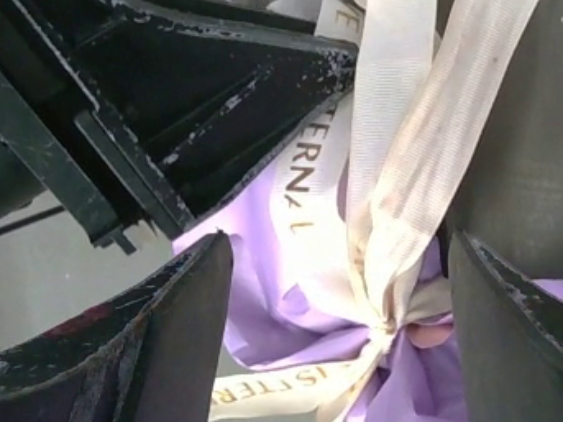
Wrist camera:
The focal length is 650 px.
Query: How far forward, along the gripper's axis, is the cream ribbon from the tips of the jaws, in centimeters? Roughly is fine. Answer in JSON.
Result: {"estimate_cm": 5}
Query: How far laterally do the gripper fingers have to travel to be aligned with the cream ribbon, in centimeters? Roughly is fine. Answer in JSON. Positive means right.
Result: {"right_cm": 2}
